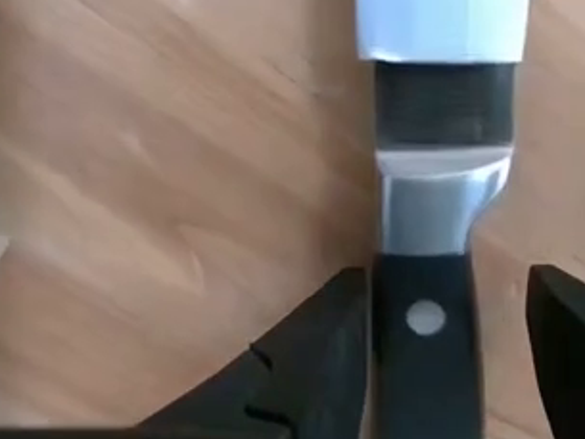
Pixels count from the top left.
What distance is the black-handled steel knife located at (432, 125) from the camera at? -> 8.7 centimeters.
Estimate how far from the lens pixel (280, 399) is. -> 6.4 centimeters.
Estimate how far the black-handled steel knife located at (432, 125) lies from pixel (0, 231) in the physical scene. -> 8.1 centimeters.
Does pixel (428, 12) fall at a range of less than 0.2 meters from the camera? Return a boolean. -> True
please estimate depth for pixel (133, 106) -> 11.0 centimeters.
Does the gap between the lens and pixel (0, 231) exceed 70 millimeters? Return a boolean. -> True
